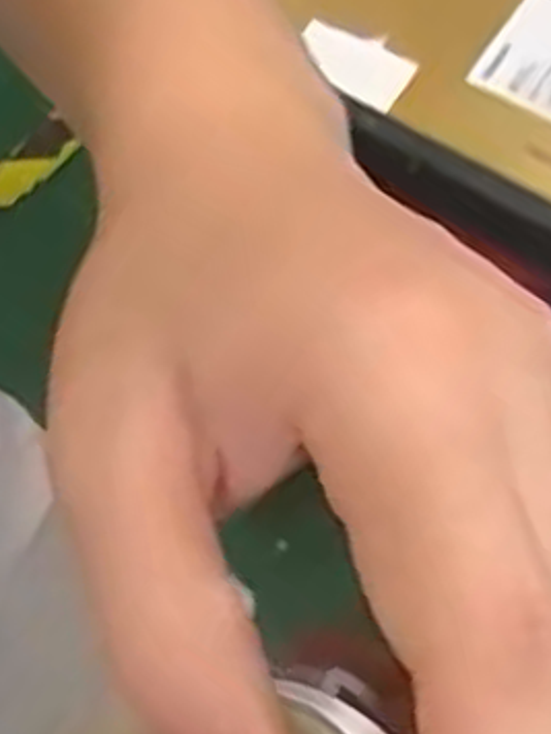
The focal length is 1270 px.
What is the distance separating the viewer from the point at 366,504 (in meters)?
0.178

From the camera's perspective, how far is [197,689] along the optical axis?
188 mm

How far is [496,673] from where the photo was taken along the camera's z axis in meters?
0.162

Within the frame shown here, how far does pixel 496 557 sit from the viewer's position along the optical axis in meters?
0.169

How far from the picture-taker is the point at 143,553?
0.193 meters
